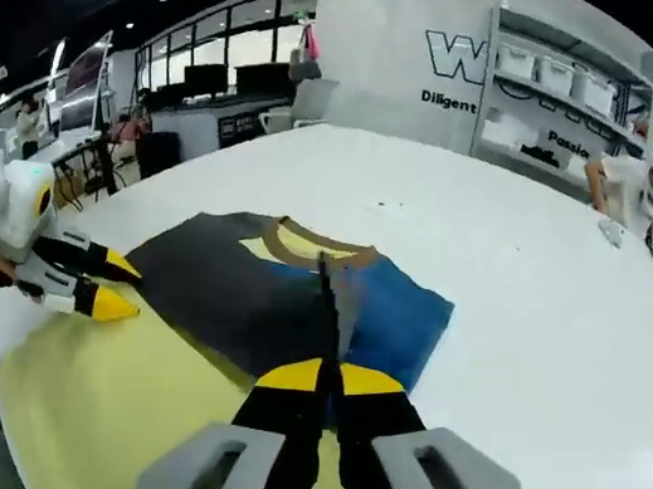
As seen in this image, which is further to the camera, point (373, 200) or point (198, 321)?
point (373, 200)

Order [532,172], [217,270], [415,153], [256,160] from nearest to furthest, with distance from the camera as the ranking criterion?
1. [217,270]
2. [256,160]
3. [415,153]
4. [532,172]

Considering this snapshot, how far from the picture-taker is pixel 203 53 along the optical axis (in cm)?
343.4

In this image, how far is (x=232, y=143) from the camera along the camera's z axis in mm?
1995

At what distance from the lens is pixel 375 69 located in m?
2.036

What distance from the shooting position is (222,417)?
0.139 metres

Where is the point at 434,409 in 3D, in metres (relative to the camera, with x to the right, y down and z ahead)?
(0.077, 0.118, 0.152)

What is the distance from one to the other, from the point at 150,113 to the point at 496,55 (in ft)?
10.610

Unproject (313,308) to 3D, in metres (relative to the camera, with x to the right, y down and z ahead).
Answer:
(-0.011, 0.055, 0.224)

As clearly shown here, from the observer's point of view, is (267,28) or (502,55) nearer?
(502,55)

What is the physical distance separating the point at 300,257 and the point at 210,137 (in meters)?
2.017

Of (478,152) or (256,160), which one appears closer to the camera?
(256,160)

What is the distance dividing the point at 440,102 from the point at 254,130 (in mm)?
1740

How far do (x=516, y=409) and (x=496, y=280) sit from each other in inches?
6.50

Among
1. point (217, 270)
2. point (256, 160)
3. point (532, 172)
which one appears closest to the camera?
point (217, 270)

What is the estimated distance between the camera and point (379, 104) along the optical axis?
96.6 centimetres

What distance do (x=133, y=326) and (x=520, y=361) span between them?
352 millimetres

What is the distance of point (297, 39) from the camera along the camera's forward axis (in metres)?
2.746

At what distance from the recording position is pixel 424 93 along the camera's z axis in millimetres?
2096

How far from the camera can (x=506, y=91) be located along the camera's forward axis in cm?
168.5

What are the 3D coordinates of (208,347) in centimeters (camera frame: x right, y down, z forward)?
(-9.3, 8.2, 18.4)

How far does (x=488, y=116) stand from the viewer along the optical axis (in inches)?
62.47

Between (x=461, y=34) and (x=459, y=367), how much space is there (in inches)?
107.86
